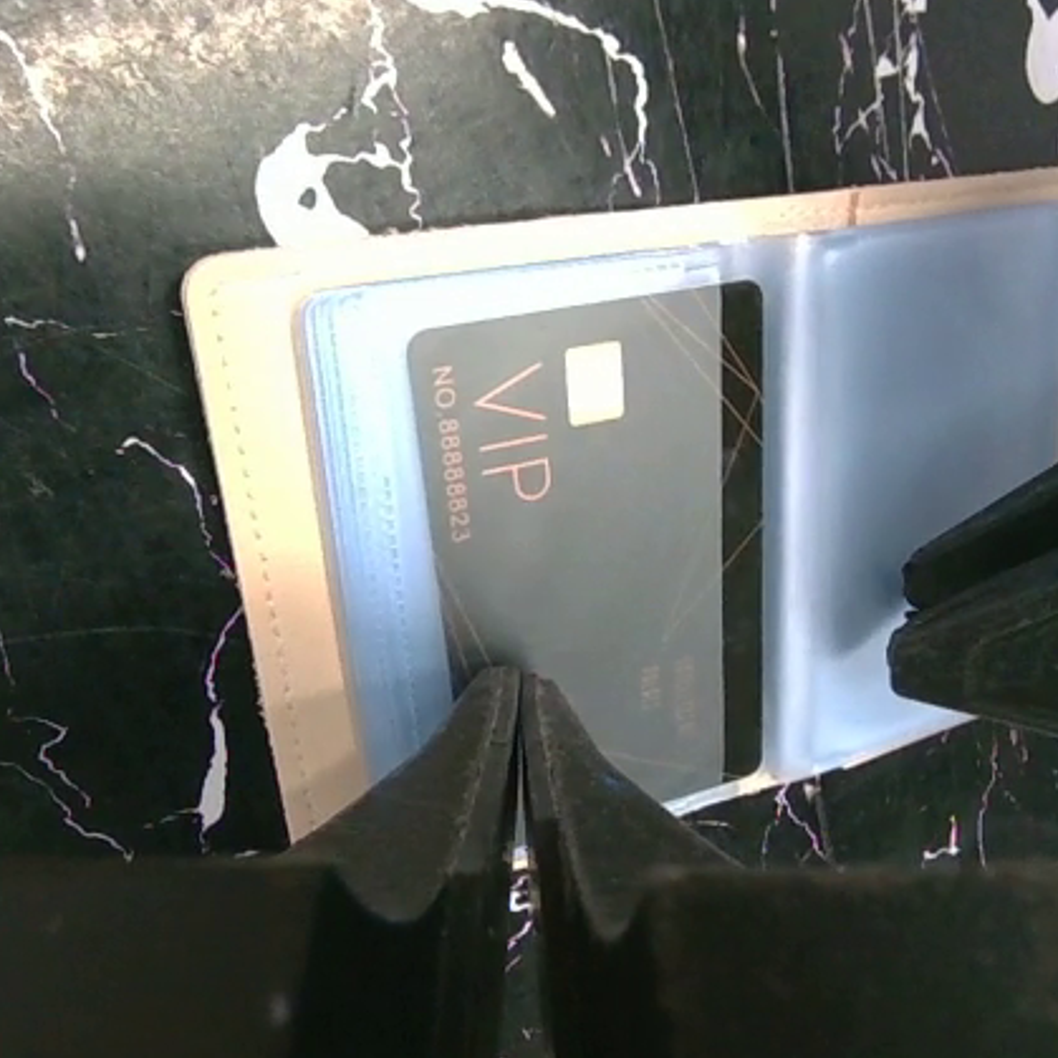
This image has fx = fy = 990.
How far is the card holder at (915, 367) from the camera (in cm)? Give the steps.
Actual size ≈ 10.0 cm
Opposite edges: (658, 210), (711, 801)
Apparent size = √((711 - 658)² + (801 - 210)²) = 593 px
Depth = focal length · actual size / apparent size = 990 · 10.0 / 593 = 16.7 cm
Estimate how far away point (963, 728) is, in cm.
20.9
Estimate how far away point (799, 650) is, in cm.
17.3
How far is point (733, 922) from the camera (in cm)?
3.4
